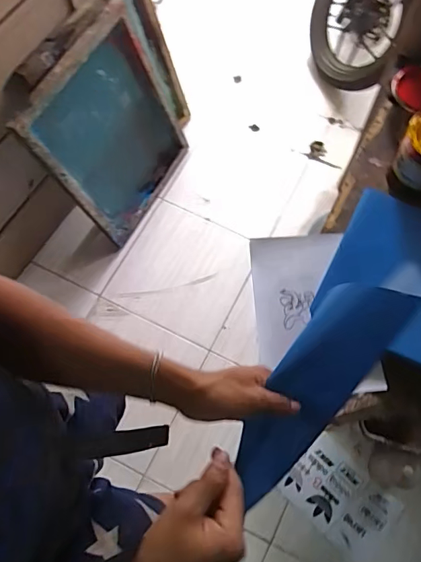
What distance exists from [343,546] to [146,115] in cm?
140.2

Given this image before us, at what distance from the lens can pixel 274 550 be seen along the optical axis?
1.223 m

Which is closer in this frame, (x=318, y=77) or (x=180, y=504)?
(x=180, y=504)

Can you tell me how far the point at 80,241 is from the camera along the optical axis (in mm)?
1529

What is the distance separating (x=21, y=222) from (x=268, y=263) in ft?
2.681

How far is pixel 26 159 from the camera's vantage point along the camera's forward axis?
125.9 cm

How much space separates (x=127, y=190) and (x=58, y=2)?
1.786ft

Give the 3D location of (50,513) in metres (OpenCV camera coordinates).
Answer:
(-0.139, 0.209, 0.433)

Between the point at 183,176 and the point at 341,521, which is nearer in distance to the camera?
the point at 341,521

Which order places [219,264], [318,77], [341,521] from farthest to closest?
[318,77]
[219,264]
[341,521]

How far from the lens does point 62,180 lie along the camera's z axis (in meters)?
1.255

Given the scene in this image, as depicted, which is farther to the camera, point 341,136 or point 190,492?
point 341,136

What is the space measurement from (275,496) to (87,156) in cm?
110.3

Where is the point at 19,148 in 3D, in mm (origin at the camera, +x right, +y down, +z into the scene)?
(-469, -341, 1223)

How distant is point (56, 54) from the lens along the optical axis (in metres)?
1.165

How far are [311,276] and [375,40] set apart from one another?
1.263 meters

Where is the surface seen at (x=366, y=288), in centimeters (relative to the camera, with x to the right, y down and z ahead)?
(17.2, 0.7, 47.2)

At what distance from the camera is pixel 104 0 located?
1.196 meters

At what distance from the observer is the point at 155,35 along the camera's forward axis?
1.461 meters

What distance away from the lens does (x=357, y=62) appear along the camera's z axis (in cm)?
167.6

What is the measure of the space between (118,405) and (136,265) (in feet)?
2.578

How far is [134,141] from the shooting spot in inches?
58.16

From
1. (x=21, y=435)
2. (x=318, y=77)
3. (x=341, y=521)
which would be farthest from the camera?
(x=318, y=77)
